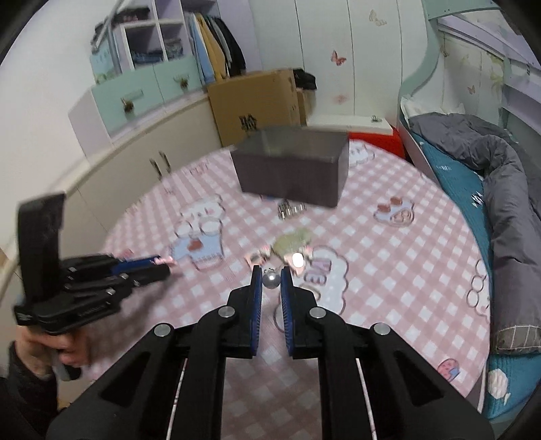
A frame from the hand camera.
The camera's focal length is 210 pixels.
Q: Need to know how much deeper the spot at (108, 220) is than the spot at (326, 216). Use centimetres.
A: 36.1 centimeters
Q: How far is the spot at (386, 342) from the spot at (274, 293)? Use centimetres.
A: 13.9 centimeters
Q: From where this photo was taken, how far away is the spot at (386, 342)? Use centimetres.
A: 5.2 centimeters
Q: Quick one: depth of the spot at (274, 293)? Use centimetres.
A: 18.4 centimeters
Q: what depth is the spot at (407, 321) at
Use centimetres.
A: 13.5 centimeters
